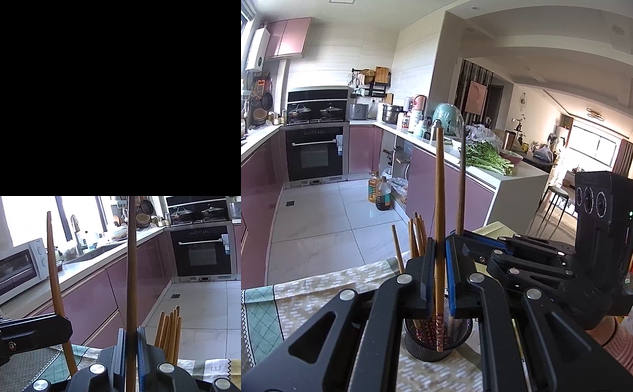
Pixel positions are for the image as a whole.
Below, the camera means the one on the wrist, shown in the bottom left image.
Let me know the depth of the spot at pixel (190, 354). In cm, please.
124.5 cm

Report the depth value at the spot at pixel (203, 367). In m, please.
0.304 m

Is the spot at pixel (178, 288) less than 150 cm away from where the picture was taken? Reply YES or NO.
NO

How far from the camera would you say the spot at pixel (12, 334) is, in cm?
9.3 cm

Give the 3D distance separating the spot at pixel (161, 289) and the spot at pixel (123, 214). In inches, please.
43.8 in

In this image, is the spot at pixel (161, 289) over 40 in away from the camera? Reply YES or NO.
YES

